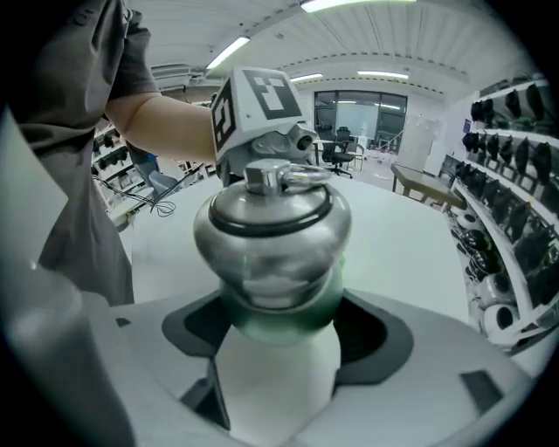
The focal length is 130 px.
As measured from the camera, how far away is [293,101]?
0.347ft

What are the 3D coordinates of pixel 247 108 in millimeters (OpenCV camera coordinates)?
(-27, -87, 79)

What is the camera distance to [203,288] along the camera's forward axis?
0.506 feet

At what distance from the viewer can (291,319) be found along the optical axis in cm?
7.2

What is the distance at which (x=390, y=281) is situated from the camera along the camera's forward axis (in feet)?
0.474

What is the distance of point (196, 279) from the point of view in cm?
16.5

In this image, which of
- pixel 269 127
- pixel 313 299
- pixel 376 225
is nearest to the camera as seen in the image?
pixel 313 299

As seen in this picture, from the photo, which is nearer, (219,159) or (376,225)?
(219,159)

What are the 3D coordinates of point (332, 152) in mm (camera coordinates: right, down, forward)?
(937, -1357, 2271)

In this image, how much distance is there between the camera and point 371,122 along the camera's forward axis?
3.460m

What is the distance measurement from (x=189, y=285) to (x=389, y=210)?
1.402 feet

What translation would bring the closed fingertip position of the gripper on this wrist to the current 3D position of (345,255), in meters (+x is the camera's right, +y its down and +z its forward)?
(0.102, -0.003, 0.083)

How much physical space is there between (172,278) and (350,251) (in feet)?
0.942

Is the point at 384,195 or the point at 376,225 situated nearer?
the point at 376,225

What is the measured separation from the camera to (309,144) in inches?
4.99

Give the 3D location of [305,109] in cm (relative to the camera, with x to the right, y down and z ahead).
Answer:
(2.4, -12.3, 11.6)

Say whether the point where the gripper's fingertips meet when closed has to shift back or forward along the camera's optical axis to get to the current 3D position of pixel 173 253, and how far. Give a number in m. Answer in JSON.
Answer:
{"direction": "forward", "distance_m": 0.096}

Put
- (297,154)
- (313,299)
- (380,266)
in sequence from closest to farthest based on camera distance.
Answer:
(313,299), (297,154), (380,266)

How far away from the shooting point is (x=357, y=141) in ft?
12.972

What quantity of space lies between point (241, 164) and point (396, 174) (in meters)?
1.481

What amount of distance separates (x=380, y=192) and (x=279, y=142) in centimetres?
38.0

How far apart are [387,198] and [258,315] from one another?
418 millimetres

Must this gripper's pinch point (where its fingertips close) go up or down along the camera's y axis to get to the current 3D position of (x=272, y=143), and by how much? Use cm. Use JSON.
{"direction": "up", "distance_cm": 12.8}

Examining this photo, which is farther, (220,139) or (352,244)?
(352,244)

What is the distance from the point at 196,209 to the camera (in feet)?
1.052

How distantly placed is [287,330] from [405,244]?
9.81 inches

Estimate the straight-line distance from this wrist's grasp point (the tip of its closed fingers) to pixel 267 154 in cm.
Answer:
11.7
